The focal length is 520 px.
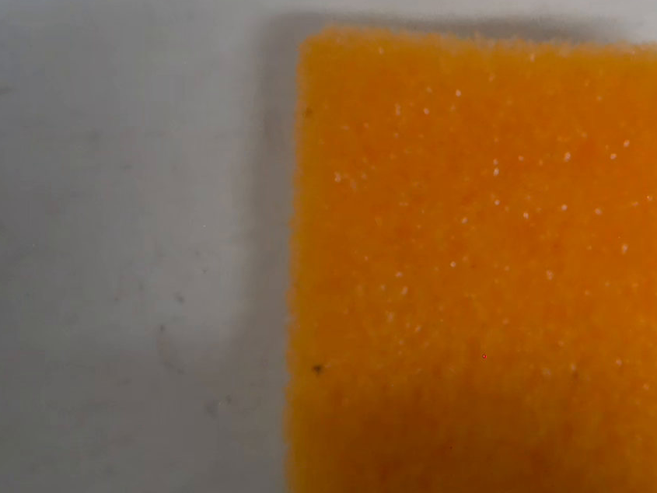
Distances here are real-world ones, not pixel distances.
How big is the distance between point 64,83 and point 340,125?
57mm

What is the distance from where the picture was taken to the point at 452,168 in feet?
0.252

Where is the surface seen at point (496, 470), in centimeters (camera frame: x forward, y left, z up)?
(7.5, -2.5, -3.1)

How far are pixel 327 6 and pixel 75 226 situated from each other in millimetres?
59

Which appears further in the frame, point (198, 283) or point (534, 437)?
point (198, 283)

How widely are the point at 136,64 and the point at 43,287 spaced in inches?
1.60

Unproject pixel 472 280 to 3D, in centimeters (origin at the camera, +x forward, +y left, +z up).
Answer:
(7.6, -2.1, -0.5)

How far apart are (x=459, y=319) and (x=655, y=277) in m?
0.030

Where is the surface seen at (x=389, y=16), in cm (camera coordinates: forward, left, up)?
(10.2, -1.2, 4.2)

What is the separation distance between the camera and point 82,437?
0.112 metres

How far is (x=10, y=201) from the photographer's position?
114mm

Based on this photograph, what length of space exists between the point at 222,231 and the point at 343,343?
0.037 metres

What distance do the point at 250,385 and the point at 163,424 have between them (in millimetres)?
16

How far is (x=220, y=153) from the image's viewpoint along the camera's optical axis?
10.8 cm

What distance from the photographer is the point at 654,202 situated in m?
0.069

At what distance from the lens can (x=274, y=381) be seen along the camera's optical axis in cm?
10.6

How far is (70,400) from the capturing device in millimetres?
112

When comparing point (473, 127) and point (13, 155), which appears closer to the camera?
point (473, 127)

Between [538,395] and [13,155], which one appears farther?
[13,155]

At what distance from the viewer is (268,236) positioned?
4.19 inches

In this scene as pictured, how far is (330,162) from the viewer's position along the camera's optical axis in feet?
0.270
